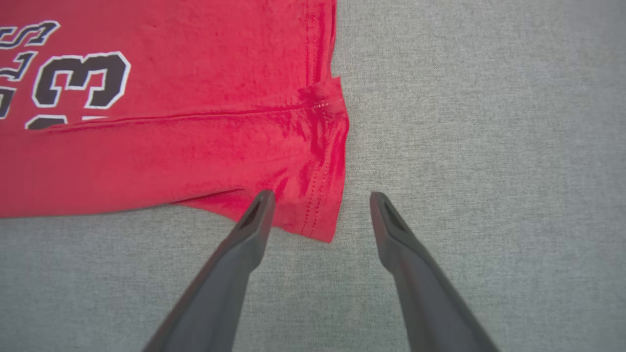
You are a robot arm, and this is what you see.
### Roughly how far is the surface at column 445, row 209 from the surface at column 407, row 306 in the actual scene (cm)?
8.9

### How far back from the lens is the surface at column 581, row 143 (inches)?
5.6

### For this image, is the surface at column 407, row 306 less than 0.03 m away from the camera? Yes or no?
no

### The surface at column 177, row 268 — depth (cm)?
14.6

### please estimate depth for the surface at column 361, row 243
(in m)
0.140

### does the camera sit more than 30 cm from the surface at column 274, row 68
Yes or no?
no

